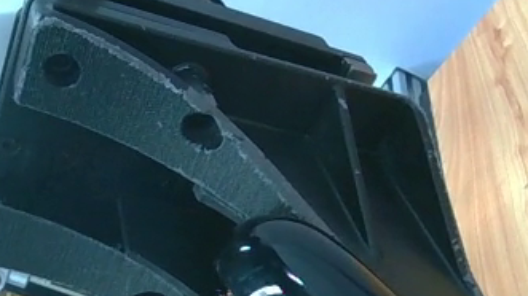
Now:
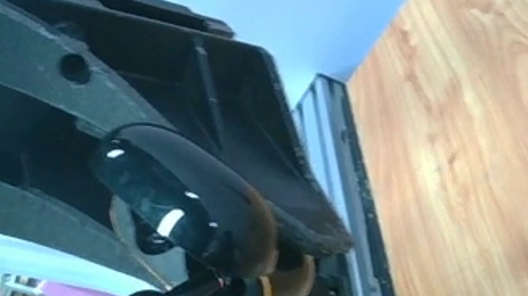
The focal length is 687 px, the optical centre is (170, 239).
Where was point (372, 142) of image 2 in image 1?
[453, 147]
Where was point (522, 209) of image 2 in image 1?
out of view
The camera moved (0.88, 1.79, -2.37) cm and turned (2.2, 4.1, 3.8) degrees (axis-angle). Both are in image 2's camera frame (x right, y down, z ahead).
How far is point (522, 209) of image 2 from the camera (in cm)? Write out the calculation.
In image 1: out of view, so can't triangulate
Depth by eye ≈ 41.3 cm
